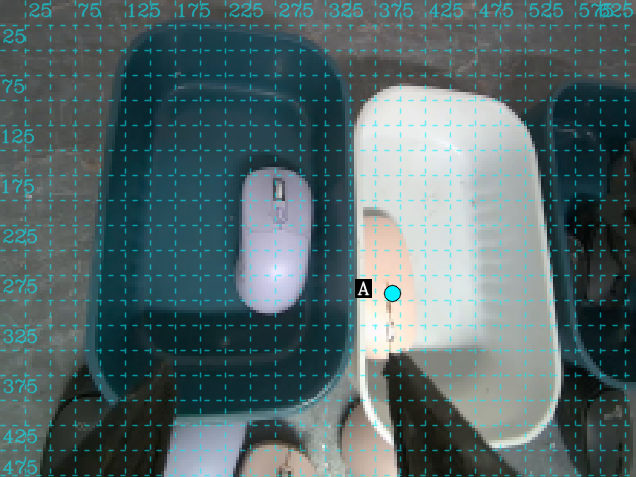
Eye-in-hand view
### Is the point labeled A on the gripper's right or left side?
Right

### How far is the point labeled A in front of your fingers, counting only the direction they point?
5.5 inches

